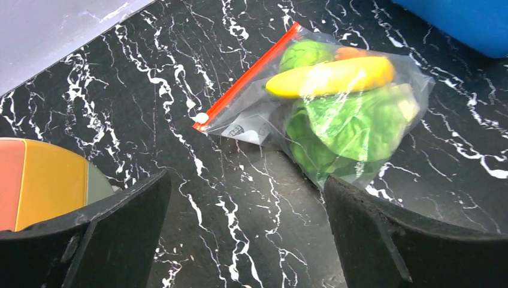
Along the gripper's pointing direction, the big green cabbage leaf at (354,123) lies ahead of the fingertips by 11 cm.
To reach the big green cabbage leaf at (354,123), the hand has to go right.
